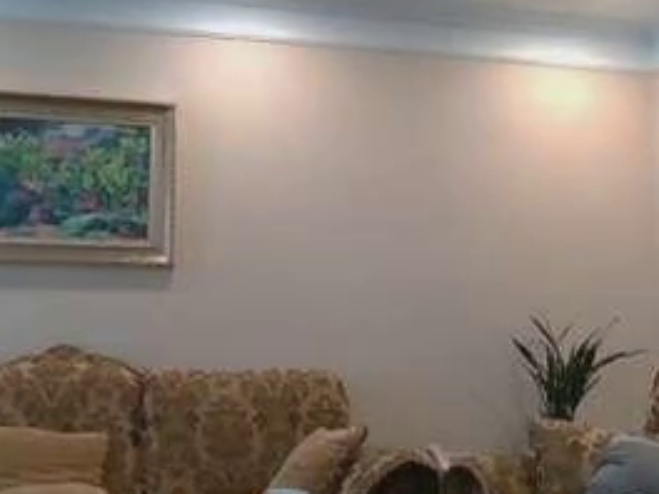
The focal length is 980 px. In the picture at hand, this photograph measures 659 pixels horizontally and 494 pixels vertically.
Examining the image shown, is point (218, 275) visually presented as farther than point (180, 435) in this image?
Yes

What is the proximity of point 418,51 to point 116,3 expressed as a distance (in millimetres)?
1295

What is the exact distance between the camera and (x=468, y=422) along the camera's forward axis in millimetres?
4096

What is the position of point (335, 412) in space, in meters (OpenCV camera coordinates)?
(0.025, 0.621, 3.622)

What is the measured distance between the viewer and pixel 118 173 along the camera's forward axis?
12.662ft

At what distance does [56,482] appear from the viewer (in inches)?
125.49

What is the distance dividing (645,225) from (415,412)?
1.42 meters

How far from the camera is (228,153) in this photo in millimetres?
4008

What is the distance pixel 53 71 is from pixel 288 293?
1270mm

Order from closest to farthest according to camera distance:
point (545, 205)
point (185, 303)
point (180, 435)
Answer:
1. point (180, 435)
2. point (185, 303)
3. point (545, 205)

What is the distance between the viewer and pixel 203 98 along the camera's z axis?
4015 millimetres

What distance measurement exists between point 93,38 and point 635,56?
2462mm

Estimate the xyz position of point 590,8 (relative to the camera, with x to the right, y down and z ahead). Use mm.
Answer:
(1173, -1067, 4424)

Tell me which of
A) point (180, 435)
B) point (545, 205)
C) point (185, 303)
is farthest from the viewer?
point (545, 205)

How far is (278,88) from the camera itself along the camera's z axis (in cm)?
411.2

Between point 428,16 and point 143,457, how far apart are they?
7.397 ft

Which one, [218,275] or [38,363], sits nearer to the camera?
[38,363]

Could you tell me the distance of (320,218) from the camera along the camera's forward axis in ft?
13.35

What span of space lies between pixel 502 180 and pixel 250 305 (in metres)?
1.26

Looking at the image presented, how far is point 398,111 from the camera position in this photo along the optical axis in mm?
4246

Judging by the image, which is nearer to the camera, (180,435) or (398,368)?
(180,435)

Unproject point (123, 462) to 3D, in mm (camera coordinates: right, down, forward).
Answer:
(-719, 759, 3398)

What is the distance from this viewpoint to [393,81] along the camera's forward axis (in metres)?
4.26
